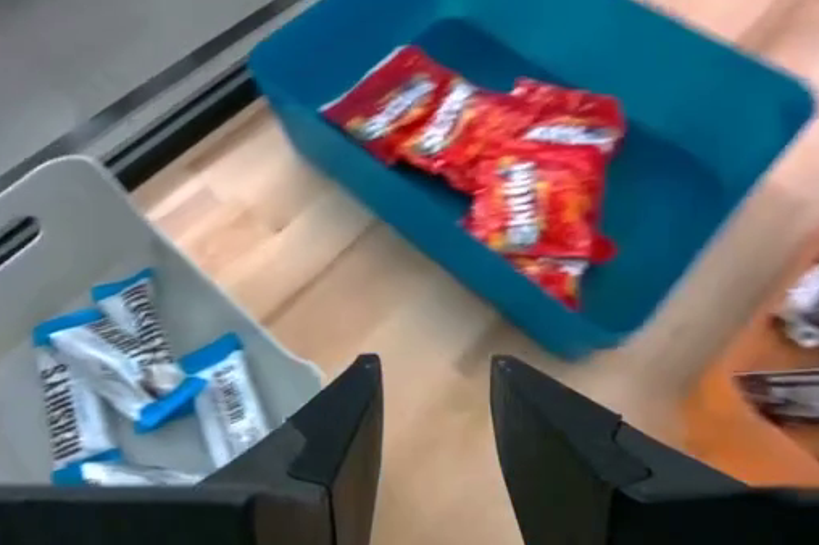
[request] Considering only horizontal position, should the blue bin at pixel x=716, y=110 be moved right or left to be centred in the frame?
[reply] left
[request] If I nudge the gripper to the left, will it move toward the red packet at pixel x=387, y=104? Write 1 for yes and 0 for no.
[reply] 1
